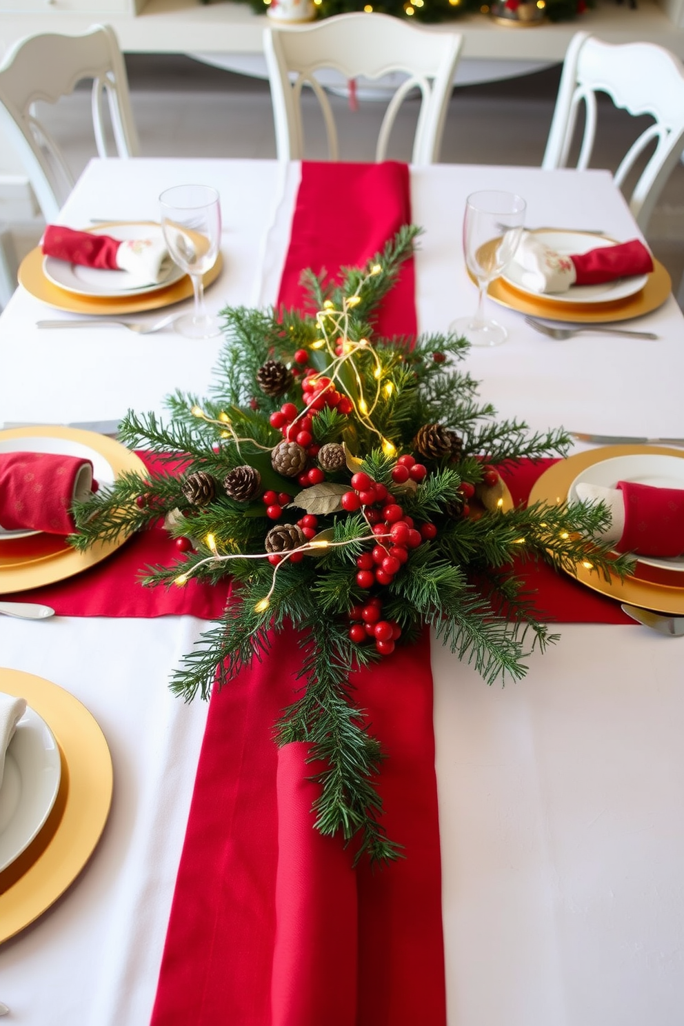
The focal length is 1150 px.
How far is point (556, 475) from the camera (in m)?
1.529
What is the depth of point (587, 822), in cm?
123.7
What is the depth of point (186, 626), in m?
1.389
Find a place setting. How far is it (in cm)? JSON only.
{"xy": [553, 274], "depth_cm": 182.6}
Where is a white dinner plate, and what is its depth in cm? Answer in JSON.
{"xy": [576, 290], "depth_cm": 187.0}
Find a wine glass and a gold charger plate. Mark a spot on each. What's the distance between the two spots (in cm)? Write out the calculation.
Wine glass: pixel (193, 247), depth ≈ 169.3 cm
Gold charger plate: pixel (103, 303), depth ≈ 183.4 cm
Offset in the image plane ≈ 17.2 cm
Depth offset = 183.4 - 169.3 = 14.1 cm
Total distance = √(offset in the image plane² + depth offset²) = √(17.2² + 14.1²) = 22.2 cm
